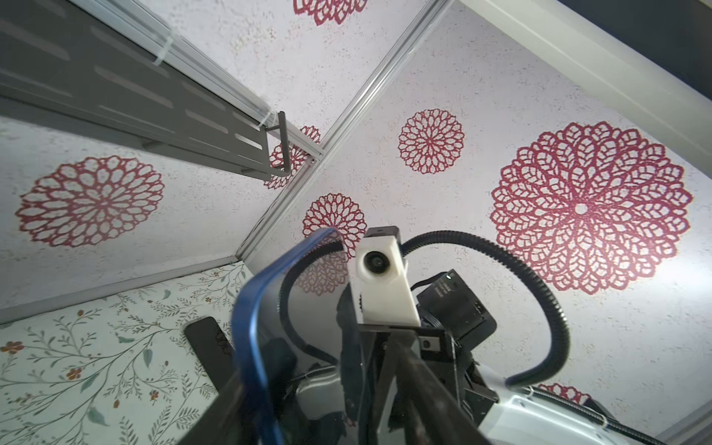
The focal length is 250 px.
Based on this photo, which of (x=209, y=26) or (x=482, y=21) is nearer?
(x=209, y=26)

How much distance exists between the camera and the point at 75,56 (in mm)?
197

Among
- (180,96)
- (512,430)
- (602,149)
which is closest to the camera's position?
(512,430)

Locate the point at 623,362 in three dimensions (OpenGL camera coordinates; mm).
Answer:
(639, -298, -557)

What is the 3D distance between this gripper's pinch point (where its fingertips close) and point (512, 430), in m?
0.280

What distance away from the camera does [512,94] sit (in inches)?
23.61

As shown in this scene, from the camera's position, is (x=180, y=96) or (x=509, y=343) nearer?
(x=180, y=96)

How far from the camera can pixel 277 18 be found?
0.368 metres

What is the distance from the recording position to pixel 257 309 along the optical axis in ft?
0.221

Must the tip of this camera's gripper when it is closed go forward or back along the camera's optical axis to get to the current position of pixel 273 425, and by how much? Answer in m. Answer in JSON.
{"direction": "back", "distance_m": 0.028}

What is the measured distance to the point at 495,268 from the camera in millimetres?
627

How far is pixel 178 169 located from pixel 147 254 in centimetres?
20.3

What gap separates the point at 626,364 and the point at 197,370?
90.7 cm

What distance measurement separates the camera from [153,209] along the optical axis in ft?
1.473

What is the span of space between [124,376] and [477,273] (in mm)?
738

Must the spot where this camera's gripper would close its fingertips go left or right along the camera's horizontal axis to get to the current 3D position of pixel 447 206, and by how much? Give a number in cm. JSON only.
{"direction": "right", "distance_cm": 29.0}

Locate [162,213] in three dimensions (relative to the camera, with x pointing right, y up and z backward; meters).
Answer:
(-0.333, 0.012, -0.471)

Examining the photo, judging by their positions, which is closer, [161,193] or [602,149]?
[161,193]

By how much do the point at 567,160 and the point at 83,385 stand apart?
0.970 m

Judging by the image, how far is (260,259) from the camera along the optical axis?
0.839m

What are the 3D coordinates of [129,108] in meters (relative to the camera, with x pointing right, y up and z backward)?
(-0.189, 0.096, -0.226)

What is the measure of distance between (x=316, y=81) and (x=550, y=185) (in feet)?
1.917

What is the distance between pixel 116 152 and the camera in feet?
1.108

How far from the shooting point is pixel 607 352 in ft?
1.852

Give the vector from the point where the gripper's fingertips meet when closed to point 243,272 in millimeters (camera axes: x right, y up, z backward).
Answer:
(-283, -93, -642)

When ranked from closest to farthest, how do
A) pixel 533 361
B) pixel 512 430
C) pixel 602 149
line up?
pixel 512 430, pixel 602 149, pixel 533 361

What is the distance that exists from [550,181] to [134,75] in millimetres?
781
